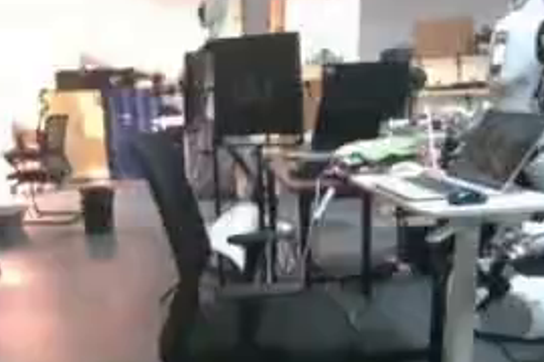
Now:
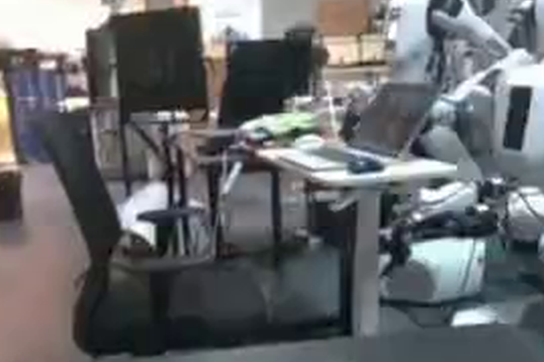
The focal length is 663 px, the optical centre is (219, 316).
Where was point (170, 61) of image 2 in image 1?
[267, 87]
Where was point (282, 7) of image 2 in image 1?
[380, 29]
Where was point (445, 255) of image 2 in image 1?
out of view
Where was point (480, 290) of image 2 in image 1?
out of view
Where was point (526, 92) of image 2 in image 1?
out of view
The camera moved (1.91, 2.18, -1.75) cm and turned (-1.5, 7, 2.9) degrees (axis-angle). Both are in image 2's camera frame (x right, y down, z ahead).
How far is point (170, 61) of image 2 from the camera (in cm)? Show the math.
Match in image 1: (267, 87)
Lens distortion: small
Corrected for the turn = (267, 87) rotated by (1.5, -7, -2.9) degrees = (174, 67)
Shift in y = 67 − 61 = 6 px, too small to triangulate
Depth by eye ≈ 239.1 cm
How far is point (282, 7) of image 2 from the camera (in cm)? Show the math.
Match in image 1: (380, 29)
Lens distortion: small
Corrected for the turn = (380, 29) rotated by (1.5, -7, -2.9) degrees = (283, 9)
Shift in y = 9 − 7 = 2 px, too small to triangulate
Depth by eye ≈ 591.2 cm
